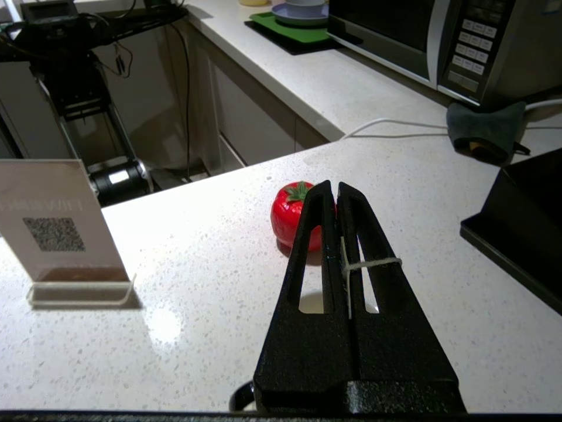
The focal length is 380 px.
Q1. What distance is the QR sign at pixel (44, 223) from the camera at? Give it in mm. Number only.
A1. 354

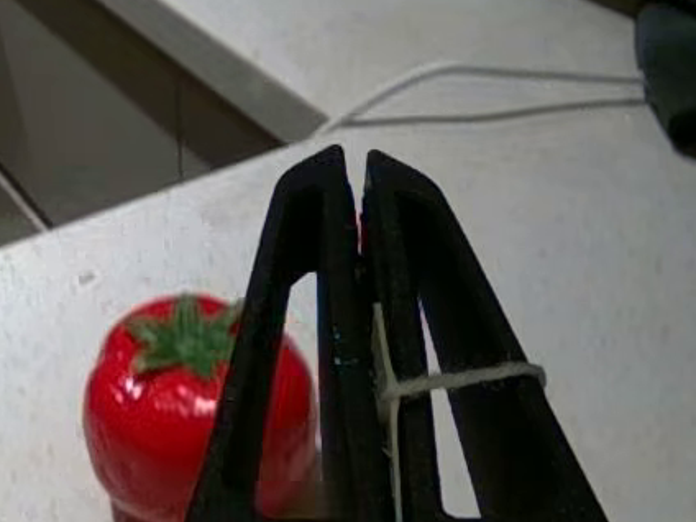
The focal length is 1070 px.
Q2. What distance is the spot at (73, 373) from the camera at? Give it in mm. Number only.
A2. 417

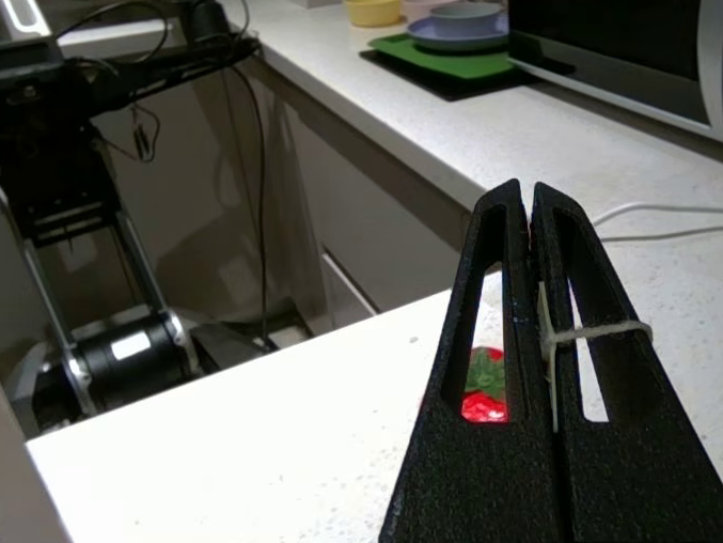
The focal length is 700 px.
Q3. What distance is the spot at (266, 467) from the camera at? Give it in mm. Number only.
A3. 411

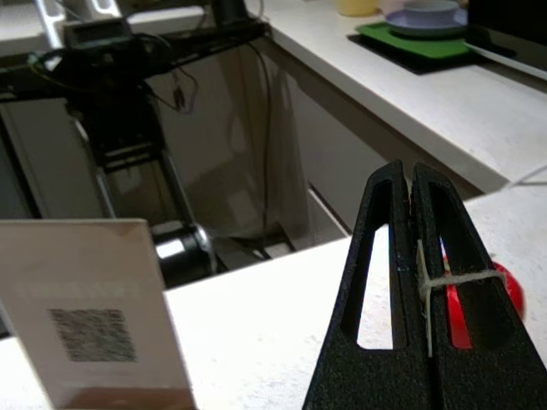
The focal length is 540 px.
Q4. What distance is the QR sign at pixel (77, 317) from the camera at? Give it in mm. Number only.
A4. 339

